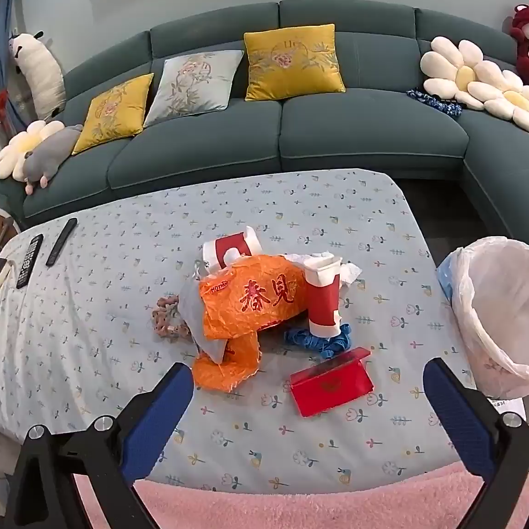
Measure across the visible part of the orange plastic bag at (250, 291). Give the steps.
Physical size ≈ 8.3 cm
Endpoints: (241, 258), (261, 329)
Apparent size = sqrt((261 - 241)^2 + (329 - 258)^2) = 74 px
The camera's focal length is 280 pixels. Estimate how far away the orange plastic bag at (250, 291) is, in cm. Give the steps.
Depth = focal length * physical size / apparent size = 280 * 8.3 / 74 = 31.4 cm
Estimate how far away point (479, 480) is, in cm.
17.7
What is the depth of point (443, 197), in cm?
118.0
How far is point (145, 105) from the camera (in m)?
1.029
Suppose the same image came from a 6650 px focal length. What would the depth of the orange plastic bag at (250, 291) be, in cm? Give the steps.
Depth = focal length * physical size / apparent size = 6650 * 8.3 / 74 = 745.9 cm
